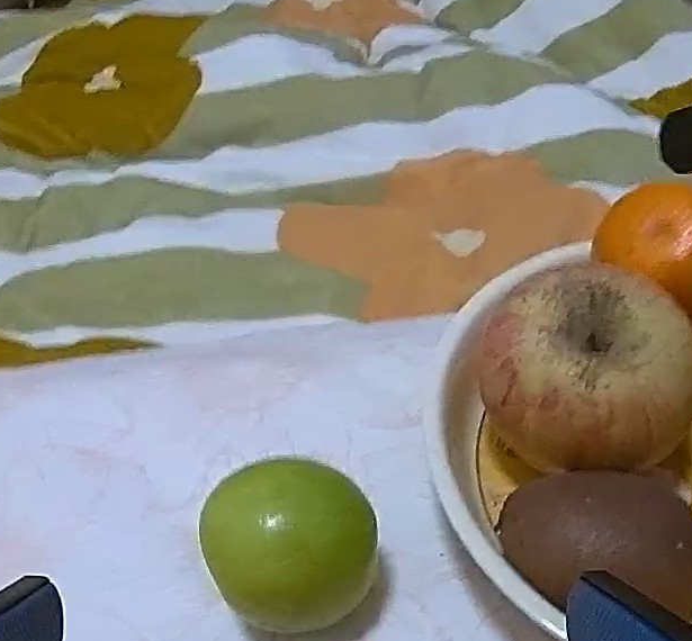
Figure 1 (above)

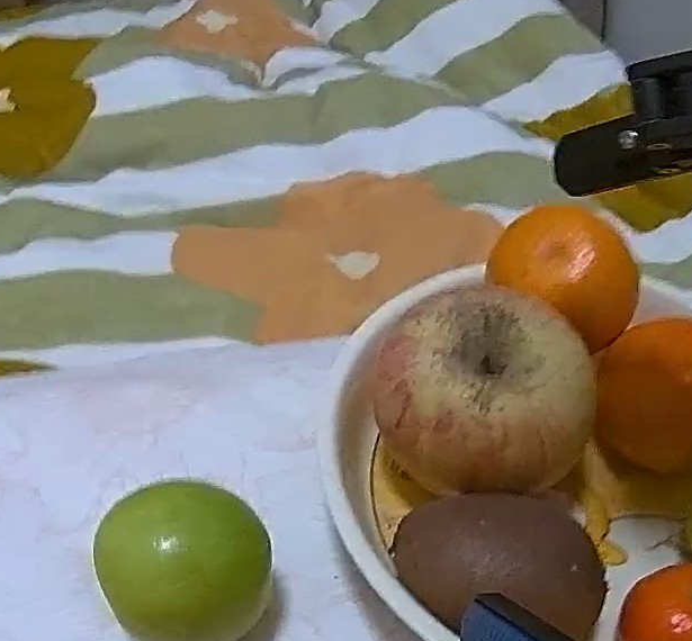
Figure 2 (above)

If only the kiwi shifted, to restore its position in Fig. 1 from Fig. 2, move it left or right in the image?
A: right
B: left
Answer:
A: right
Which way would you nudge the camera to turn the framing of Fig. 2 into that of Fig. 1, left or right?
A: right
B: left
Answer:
B: left
